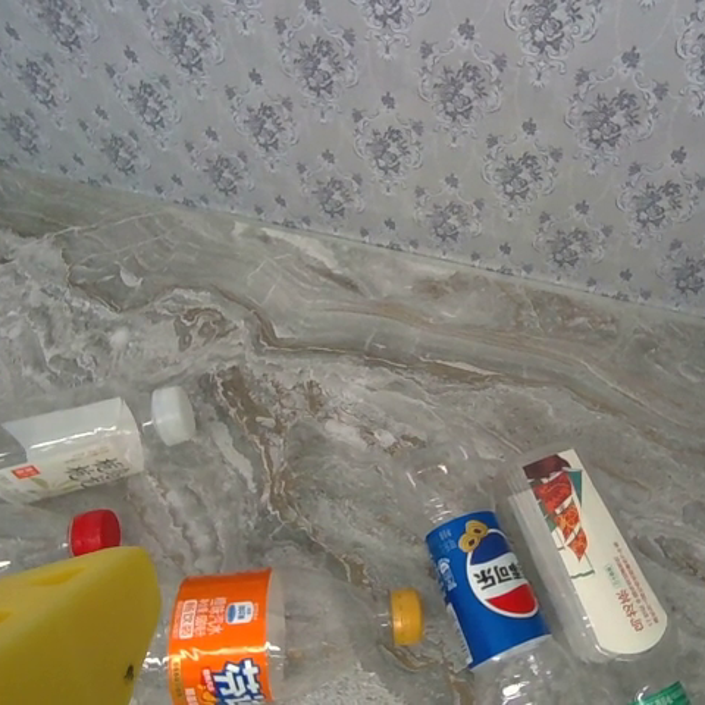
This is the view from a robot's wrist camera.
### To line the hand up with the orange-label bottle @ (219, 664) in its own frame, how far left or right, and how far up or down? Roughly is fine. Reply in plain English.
Aligning the claw with the orange-label bottle @ (219, 664) in gripper coordinates takes 11 centimeters left and 19 centimeters down.

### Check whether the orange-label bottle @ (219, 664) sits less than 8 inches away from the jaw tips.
no

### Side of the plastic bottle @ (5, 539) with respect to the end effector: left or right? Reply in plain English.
Aligning the TCP with the plastic bottle @ (5, 539) requires a shift to the left.

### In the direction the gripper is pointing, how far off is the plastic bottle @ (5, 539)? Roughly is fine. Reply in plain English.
Depth-wise, along the approach, the plastic bottle @ (5, 539) lies in front of the fingers by 23 centimeters.

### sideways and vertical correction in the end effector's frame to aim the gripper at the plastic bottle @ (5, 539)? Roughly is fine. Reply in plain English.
In gripper coordinates, pointing the fingers straight at the plastic bottle @ (5, 539) calls for a shift of 29 centimeters left and 21 centimeters down.

